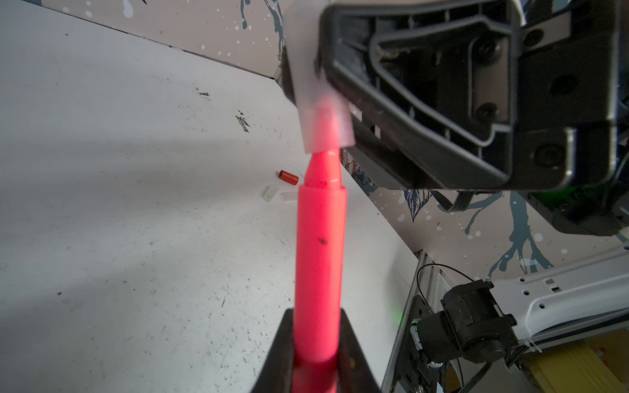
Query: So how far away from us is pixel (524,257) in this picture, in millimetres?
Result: 540 millimetres
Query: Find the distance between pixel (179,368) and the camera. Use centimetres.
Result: 19.0 centimetres
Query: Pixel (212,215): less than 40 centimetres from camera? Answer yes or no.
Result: Yes
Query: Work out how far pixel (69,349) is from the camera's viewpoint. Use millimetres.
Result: 160 millimetres
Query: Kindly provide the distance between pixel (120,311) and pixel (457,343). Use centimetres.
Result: 42.4 centimetres
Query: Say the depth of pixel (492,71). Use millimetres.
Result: 82 millimetres
